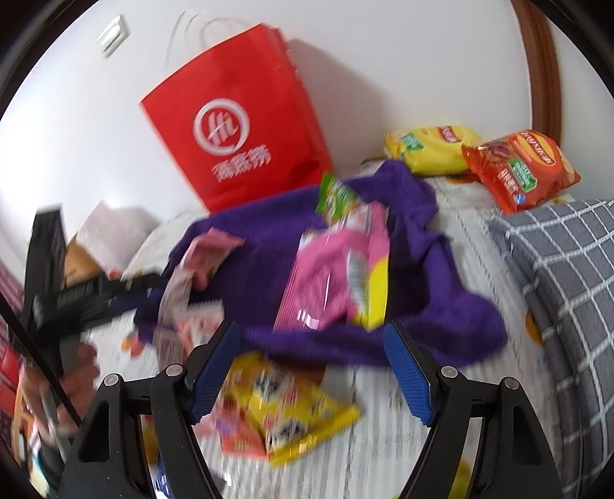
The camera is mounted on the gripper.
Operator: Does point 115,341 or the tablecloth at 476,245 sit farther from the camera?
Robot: point 115,341
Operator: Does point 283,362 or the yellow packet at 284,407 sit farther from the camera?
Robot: point 283,362
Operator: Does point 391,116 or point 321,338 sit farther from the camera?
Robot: point 391,116
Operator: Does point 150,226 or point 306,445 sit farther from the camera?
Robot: point 150,226
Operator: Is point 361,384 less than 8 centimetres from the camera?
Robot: no
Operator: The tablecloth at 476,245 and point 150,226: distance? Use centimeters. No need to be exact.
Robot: 75
